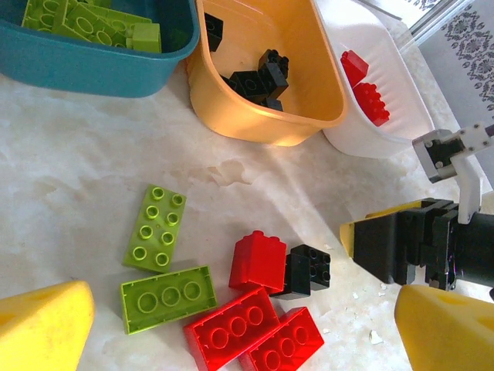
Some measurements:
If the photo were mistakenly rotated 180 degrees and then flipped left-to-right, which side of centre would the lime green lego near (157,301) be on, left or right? left
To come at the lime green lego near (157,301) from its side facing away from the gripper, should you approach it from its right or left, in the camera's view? left
